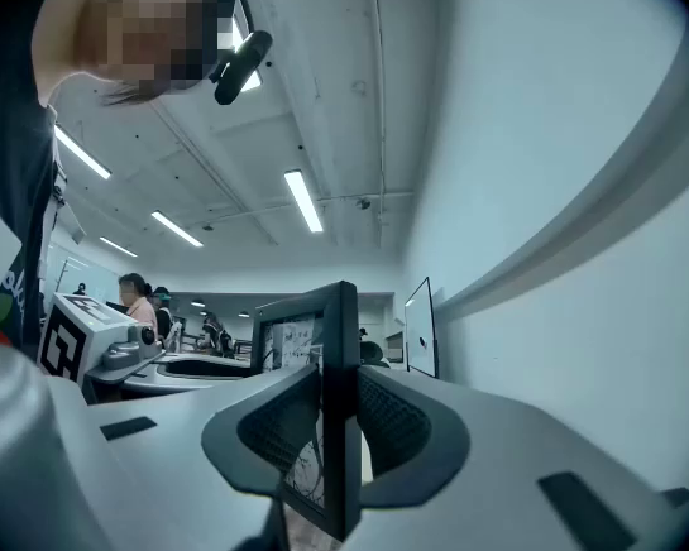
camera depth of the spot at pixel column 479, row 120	0.75m.
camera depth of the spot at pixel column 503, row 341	0.96m.
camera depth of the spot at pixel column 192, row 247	4.74m.
